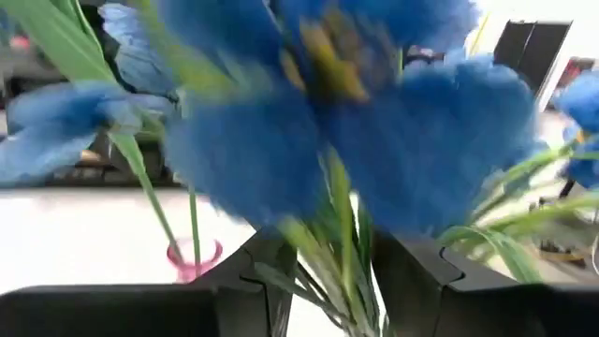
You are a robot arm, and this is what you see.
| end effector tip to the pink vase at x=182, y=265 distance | 13.4 cm |
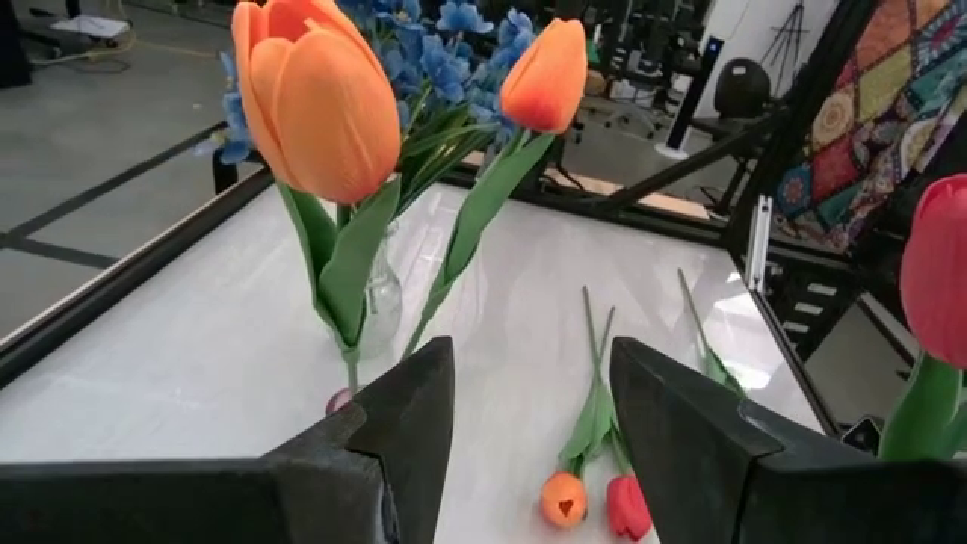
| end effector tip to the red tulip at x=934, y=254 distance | 9.7 cm |
